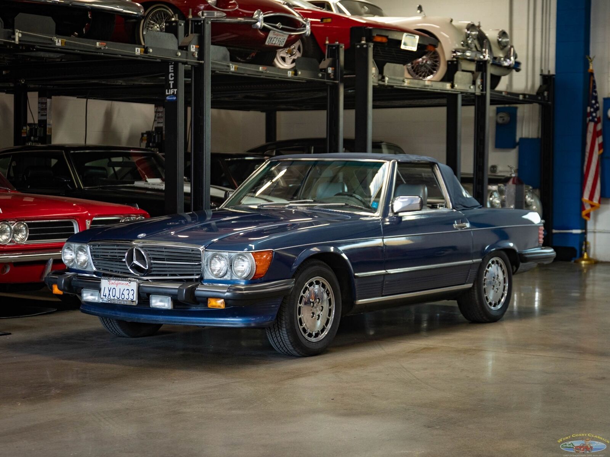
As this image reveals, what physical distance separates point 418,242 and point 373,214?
1.53ft

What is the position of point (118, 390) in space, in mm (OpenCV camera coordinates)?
(-1039, 904, 4895)

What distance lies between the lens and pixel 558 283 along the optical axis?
10.7 meters

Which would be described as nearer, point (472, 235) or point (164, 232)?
point (164, 232)

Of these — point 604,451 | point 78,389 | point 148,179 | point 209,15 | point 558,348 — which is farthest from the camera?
point 148,179

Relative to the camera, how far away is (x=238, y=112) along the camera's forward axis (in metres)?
18.0

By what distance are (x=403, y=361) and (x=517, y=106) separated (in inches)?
407

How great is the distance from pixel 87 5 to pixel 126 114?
7.83 m

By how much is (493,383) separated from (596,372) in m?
0.79

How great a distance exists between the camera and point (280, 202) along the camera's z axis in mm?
6637

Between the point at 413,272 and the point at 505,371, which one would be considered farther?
the point at 413,272

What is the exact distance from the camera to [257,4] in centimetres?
931

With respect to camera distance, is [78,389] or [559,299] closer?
[78,389]

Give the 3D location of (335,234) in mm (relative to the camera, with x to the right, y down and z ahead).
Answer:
(204, 42, 5836)

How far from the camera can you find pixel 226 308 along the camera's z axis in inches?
210

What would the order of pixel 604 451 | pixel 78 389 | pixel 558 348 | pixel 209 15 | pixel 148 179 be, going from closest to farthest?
pixel 604 451, pixel 78 389, pixel 558 348, pixel 209 15, pixel 148 179

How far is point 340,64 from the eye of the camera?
33.4 feet

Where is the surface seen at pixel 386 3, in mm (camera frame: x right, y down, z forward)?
(1523, -4204, 16438)

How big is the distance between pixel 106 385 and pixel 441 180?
3361 millimetres

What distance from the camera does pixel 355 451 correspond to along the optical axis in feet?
12.5

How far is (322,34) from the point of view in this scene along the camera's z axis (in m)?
11.0

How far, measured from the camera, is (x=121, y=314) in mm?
5656

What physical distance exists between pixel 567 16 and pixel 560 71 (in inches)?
34.5
